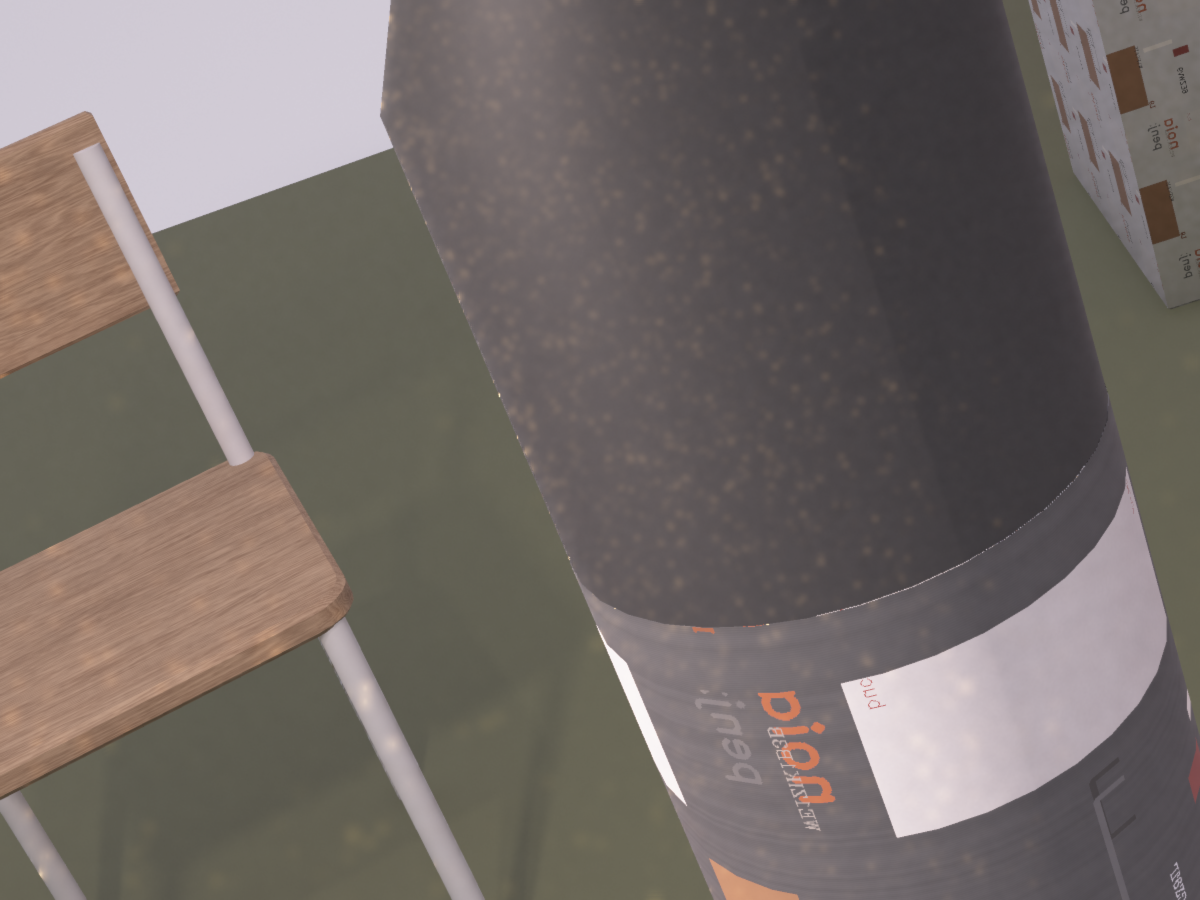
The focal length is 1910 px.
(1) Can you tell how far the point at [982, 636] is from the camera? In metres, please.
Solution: 0.27 meters
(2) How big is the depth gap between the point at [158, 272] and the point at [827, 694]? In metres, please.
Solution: 1.63 meters
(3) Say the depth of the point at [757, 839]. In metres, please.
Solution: 0.29 meters
